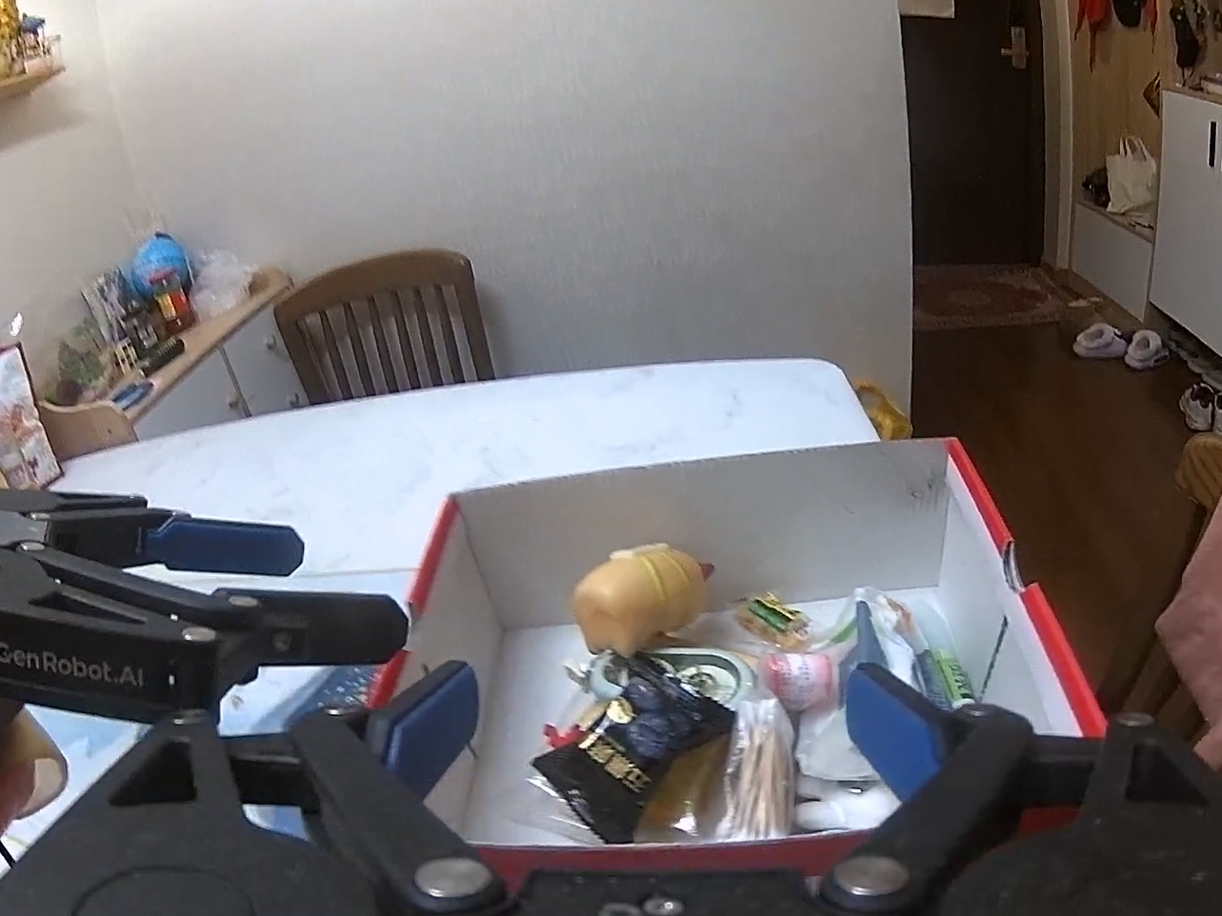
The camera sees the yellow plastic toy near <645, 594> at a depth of 34.1cm.
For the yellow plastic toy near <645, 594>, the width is 7.0cm.
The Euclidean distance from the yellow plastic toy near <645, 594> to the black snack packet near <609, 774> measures 9.1cm.
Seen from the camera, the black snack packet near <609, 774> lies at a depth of 28.5cm.
